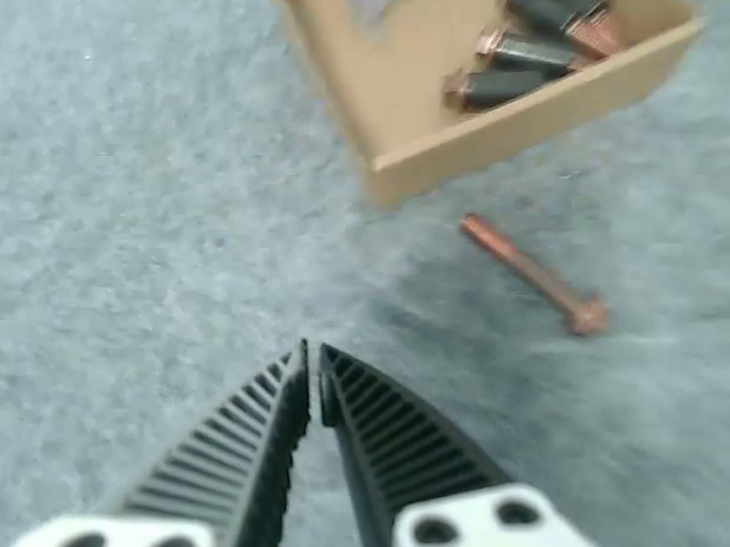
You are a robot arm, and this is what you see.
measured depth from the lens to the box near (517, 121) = 22.4 cm
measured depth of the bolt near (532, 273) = 22.6 cm
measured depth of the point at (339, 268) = 24.4 cm
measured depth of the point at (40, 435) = 23.6 cm
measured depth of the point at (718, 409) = 20.5 cm
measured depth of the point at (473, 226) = 23.2 cm
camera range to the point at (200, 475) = 8.5 cm
